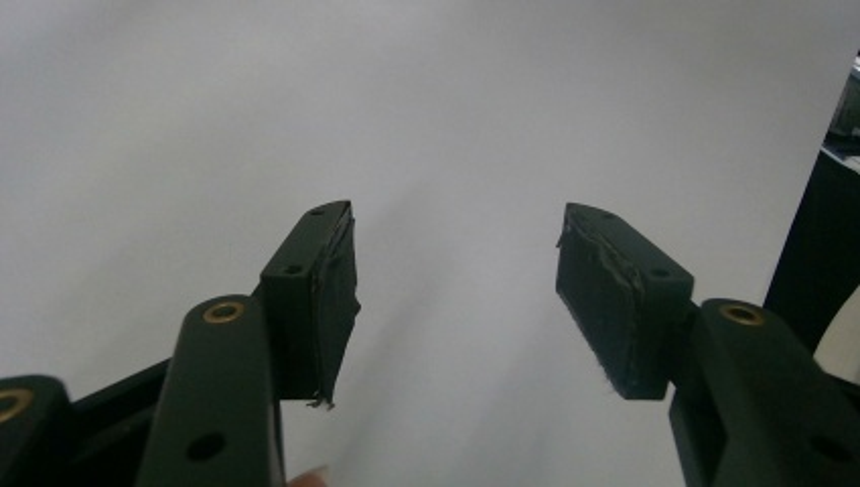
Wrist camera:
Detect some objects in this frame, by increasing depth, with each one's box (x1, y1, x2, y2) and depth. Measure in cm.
- black object: [0, 201, 359, 487], 6.4 cm
- black object: [556, 205, 860, 485], 6.5 cm

